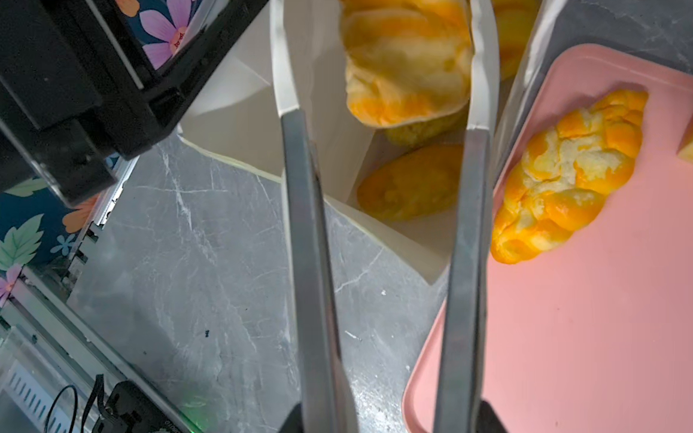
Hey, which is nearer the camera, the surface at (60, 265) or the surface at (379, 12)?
the surface at (379, 12)
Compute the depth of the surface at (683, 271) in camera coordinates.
about 12.3 inches
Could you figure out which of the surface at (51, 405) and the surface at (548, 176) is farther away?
the surface at (51, 405)
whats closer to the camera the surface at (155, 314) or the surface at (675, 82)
the surface at (675, 82)
